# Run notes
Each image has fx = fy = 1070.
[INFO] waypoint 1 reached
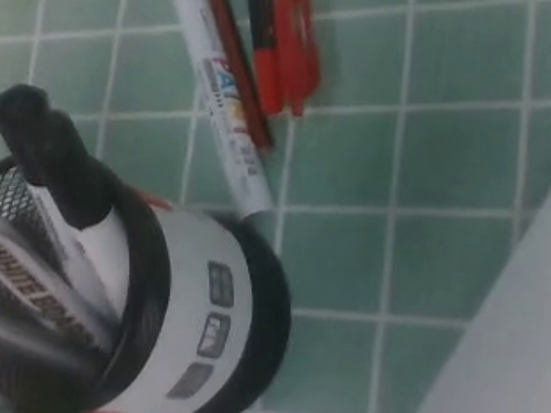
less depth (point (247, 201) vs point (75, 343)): point (75, 343)
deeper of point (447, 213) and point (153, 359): point (447, 213)
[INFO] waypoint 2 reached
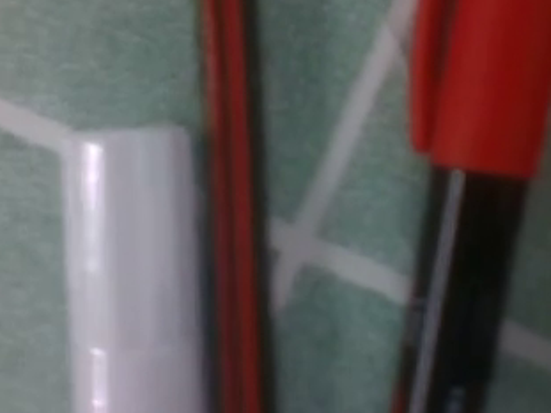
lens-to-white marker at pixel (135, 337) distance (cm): 12
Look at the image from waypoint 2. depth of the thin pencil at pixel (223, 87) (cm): 13
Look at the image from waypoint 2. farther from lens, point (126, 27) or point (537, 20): point (126, 27)
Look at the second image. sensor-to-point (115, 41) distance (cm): 13
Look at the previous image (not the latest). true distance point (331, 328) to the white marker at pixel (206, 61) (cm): 12
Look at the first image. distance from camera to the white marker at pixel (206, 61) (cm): 44
